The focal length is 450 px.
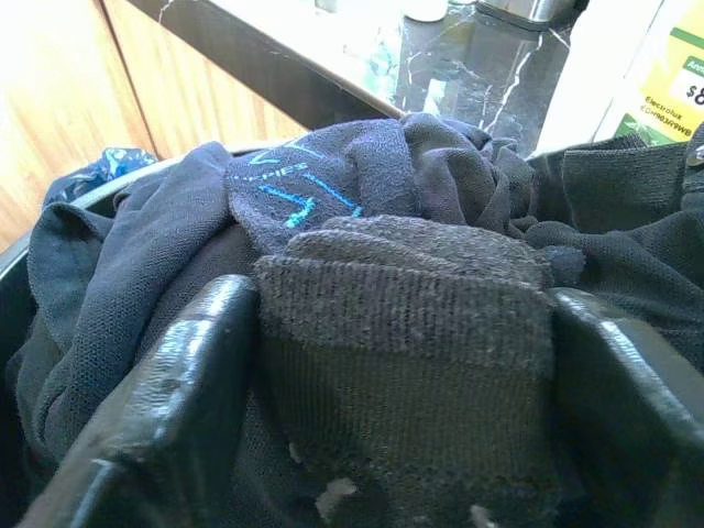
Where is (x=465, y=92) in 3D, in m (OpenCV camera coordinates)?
(0.113, -0.176, 0.465)

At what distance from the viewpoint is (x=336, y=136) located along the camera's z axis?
0.170 meters

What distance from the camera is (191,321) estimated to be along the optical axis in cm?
7.4

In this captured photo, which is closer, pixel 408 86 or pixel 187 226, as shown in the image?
pixel 187 226

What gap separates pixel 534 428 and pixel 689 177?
0.295 ft

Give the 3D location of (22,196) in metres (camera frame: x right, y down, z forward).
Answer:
(-0.683, -0.137, 0.915)

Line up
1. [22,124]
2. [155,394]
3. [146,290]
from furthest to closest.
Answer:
[22,124]
[146,290]
[155,394]

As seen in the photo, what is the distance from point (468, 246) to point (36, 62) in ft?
3.449

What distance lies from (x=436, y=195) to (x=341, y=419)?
0.254 feet

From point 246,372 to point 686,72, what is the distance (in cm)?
15.0

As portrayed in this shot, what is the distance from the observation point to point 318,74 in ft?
1.683

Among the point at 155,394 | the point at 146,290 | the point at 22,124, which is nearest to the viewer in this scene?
the point at 155,394

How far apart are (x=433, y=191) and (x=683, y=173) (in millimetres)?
70

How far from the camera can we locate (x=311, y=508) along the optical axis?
0.309 feet

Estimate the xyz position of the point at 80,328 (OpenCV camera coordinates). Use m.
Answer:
(-0.071, 0.017, 0.116)

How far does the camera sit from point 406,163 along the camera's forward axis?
5.82 inches

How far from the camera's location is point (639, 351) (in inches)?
2.62

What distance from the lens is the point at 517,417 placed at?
0.257ft

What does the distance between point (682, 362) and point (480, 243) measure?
0.133 ft

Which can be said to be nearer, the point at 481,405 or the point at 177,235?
the point at 481,405

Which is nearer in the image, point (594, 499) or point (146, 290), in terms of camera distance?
point (594, 499)

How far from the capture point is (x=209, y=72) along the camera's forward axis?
0.771m

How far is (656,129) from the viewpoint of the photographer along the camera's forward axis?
146 millimetres
